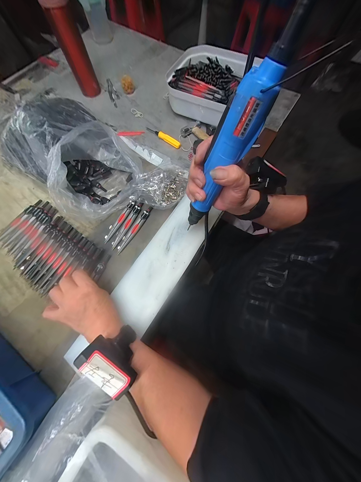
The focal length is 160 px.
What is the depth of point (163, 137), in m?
0.432
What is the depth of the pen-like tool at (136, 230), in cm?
34.4
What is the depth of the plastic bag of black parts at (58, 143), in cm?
35.7
